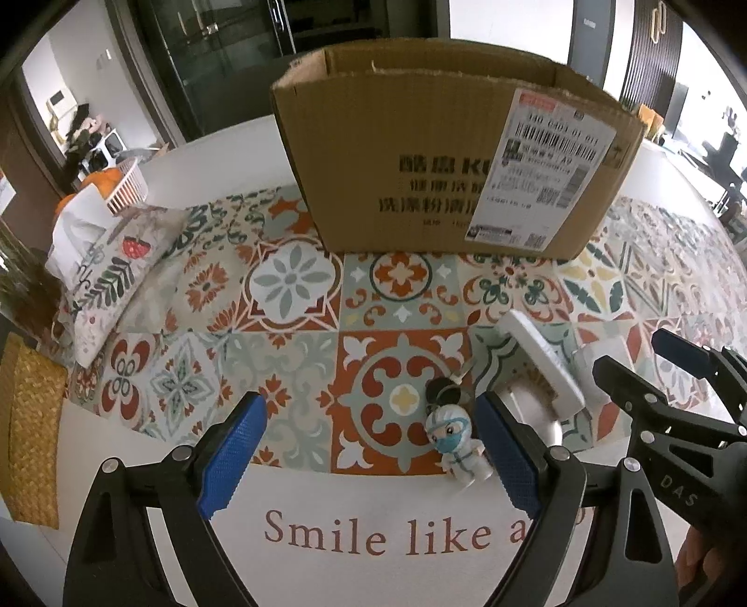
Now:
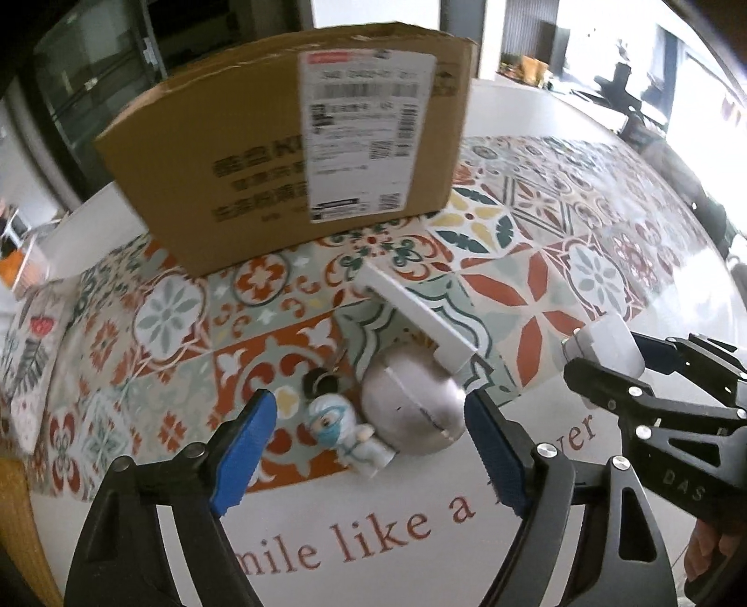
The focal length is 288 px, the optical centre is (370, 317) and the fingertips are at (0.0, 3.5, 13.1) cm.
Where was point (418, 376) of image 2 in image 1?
[535, 410]
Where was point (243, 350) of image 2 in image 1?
[372, 339]
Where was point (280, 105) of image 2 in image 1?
[482, 128]
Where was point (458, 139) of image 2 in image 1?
[607, 206]
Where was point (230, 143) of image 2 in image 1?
[424, 144]
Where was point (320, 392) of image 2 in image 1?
[444, 401]
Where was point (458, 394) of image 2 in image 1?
[558, 434]
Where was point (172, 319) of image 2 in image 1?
[297, 286]
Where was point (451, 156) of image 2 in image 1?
[597, 219]
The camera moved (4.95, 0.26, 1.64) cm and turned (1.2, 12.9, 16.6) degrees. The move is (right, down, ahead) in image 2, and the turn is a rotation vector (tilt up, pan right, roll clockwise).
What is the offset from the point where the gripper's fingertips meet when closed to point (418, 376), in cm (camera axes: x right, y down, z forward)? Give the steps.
Match in image 1: (535, 410)
Lens distortion: too large to triangulate
Estimated depth ≈ 14.2 cm
Right of the camera = (x - centre x) · depth / focal length = (418 - 370) · 14.2 / 288 = 2.4 cm
Down from the camera = (y - centre y) · depth / focal length = (376 - 317) · 14.2 / 288 = 2.9 cm
From the fingertips = (right, down, depth) - fingertips = (2.4, 2.9, 14.2) - (0.0, 3.5, 13.1) = (2.4, -0.6, 1.1) cm
Would the fingertips close on that exact spot? maybe
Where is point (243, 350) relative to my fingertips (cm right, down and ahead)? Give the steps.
Match in image 1: (372, 339)
Lens distortion: too large to triangulate
Estimated depth ≈ 18.3 cm
Right of the camera ≈ -8.7 cm
Down from the camera ≈ 2.3 cm
From the fingertips = (right, down, depth) - fingertips = (-8.7, 2.3, 18.3) - (0.0, 3.5, 13.1) = (-8.7, -1.2, 5.2) cm
Would the fingertips close on that exact spot? no
